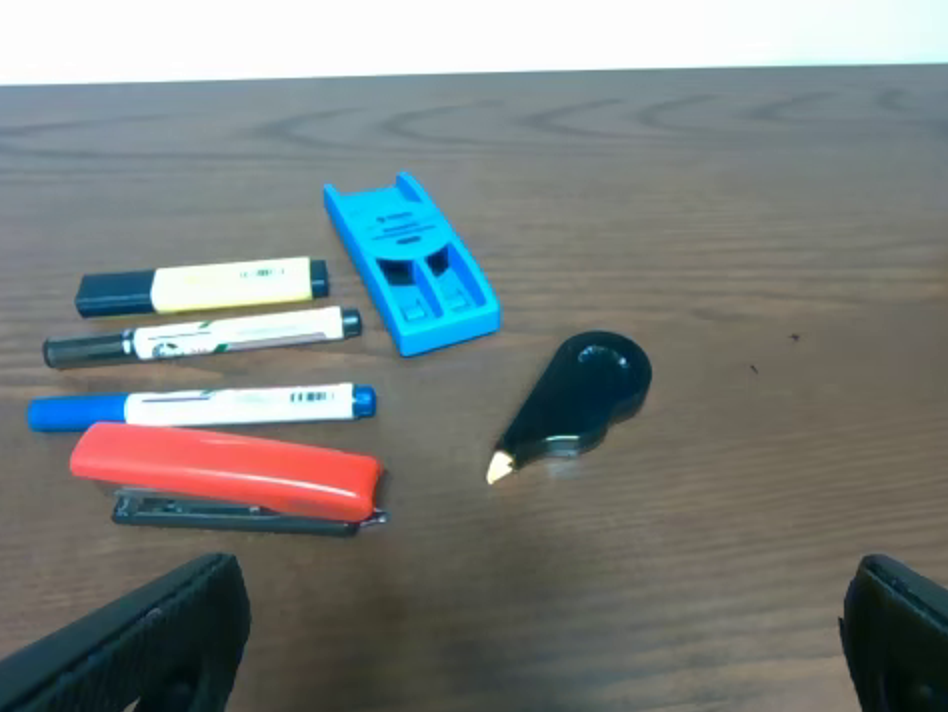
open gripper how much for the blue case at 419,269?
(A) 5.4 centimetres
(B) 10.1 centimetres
A
